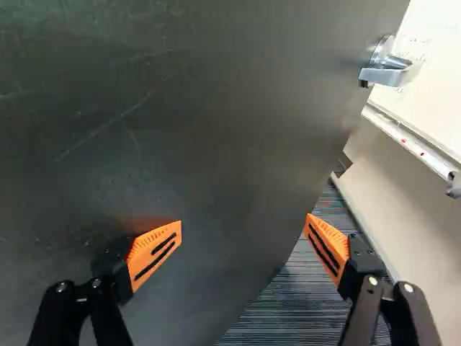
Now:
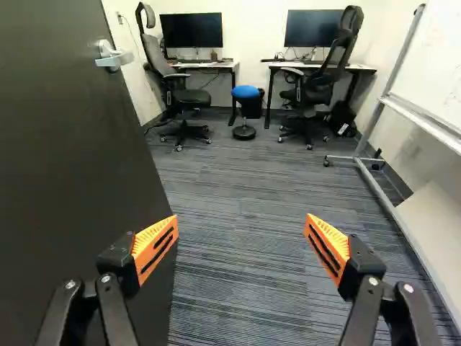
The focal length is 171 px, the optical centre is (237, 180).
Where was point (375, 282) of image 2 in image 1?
on the gripper
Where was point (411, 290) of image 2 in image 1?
on the gripper
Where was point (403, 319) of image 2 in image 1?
on the gripper
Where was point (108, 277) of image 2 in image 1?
on the gripper
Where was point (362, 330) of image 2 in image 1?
on the gripper
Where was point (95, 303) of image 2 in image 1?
on the gripper
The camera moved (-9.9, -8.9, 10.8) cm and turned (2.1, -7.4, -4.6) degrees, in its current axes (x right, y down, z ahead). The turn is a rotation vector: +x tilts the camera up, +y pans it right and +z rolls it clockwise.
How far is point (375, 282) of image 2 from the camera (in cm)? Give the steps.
In image 1: it moves with the camera, so can't triangulate
Depth ~ 10.3 cm
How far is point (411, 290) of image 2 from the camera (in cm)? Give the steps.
In image 1: it moves with the camera, so can't triangulate
Depth ~ 9.6 cm
